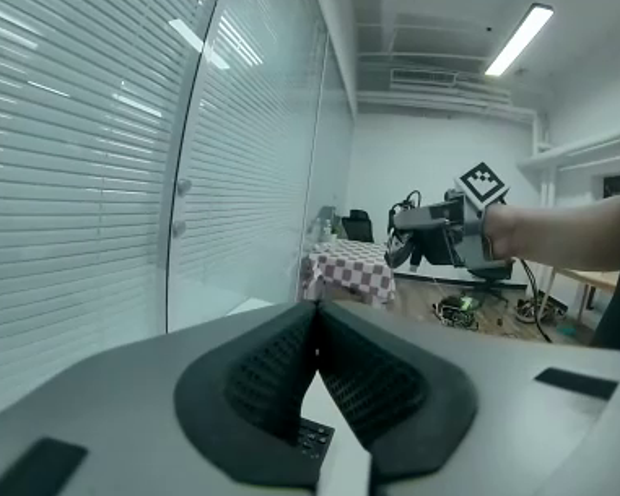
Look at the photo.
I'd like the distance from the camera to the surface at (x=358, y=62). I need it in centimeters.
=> It's 324.3 cm away.
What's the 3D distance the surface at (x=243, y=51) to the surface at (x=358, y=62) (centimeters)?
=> approx 366.5 cm
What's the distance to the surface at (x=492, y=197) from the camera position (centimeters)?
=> 29.6 cm from the camera.
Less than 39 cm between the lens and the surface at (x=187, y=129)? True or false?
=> false
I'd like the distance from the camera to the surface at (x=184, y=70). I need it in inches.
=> It's 18.2 in away.
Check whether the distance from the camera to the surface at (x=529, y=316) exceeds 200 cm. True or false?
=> true
